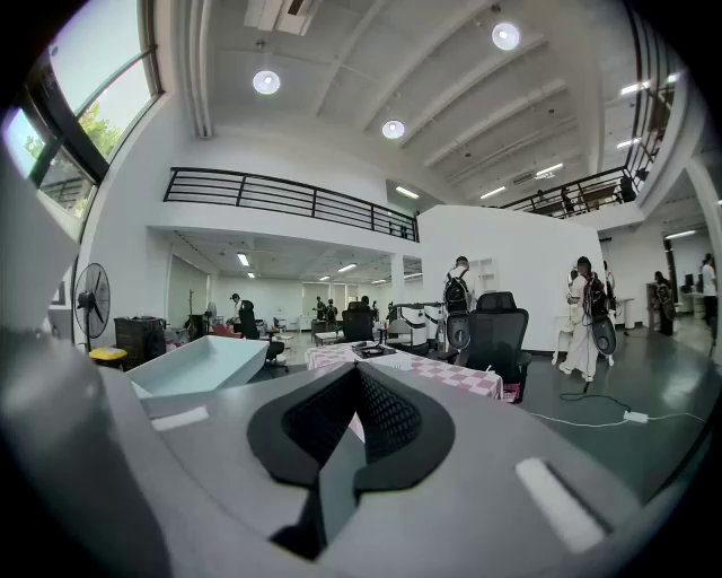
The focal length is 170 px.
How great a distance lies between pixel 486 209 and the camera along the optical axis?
122.57 inches

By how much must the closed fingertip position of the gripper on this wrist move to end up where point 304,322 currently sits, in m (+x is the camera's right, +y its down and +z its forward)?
(-2.292, 1.578, 6.840)

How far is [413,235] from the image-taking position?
5171 millimetres

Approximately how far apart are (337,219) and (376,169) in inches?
89.32

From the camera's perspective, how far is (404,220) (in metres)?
5.167

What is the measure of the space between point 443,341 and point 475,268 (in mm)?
1750

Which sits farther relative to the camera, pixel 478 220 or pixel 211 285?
pixel 211 285

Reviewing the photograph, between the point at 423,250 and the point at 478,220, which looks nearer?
the point at 478,220

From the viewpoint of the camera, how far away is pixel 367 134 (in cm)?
443.6

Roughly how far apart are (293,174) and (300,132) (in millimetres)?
1363

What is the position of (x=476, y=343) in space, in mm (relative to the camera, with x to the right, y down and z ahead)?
(1068, 540, 1309)

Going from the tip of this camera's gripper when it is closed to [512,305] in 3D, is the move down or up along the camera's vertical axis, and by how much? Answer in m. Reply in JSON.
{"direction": "down", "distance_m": 0.123}

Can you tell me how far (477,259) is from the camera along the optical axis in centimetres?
324.1

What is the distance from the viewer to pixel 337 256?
521.9 cm

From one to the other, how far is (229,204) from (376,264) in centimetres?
474.1

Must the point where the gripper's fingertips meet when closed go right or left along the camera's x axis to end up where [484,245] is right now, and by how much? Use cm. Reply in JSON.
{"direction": "right", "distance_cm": 272.3}

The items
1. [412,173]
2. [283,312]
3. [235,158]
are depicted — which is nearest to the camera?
[235,158]

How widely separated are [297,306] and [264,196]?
4970 mm

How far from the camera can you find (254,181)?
9.798 feet

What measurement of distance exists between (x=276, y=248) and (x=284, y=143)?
2.781 m

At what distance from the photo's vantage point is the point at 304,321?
6.949m

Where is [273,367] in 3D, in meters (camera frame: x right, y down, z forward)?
(-1.426, 1.410, 2.533)

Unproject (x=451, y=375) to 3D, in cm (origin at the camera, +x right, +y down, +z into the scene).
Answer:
(47.0, 46.0, 73.3)

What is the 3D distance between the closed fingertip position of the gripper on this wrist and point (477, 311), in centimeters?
170.1

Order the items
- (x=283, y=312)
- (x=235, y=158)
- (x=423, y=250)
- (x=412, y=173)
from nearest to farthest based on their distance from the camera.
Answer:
(x=235, y=158)
(x=423, y=250)
(x=412, y=173)
(x=283, y=312)

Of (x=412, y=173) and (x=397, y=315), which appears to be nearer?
(x=397, y=315)

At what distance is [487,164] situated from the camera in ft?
15.329
